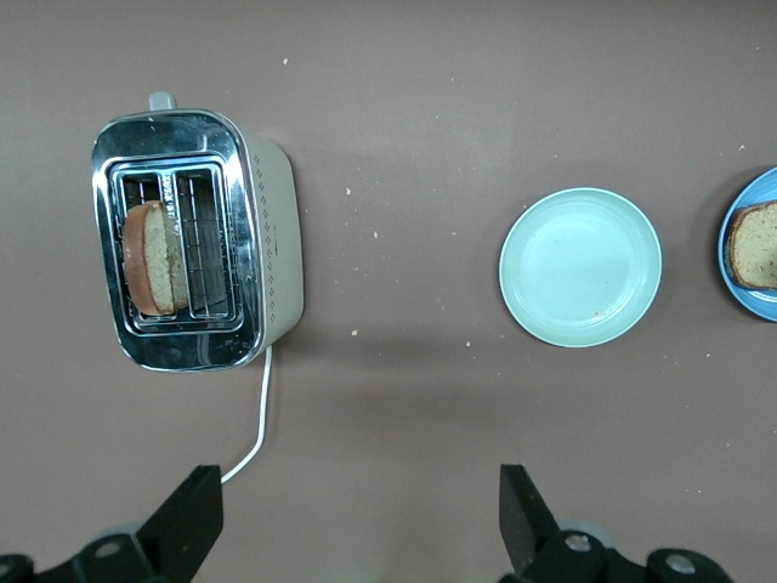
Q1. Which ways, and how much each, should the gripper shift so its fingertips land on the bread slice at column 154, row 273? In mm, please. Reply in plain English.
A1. Travel 200 millimeters to the left, 60 millimeters up and 256 millimeters forward.

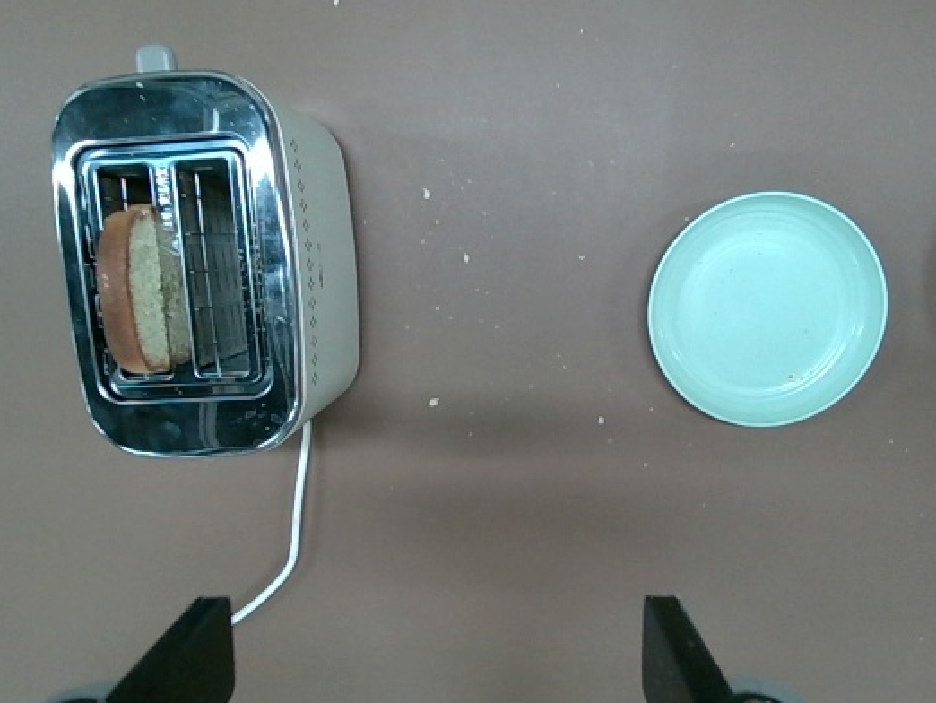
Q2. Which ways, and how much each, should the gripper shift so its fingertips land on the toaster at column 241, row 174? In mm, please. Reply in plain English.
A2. Travel 142 millimeters to the left, 146 millimeters up and 280 millimeters forward.

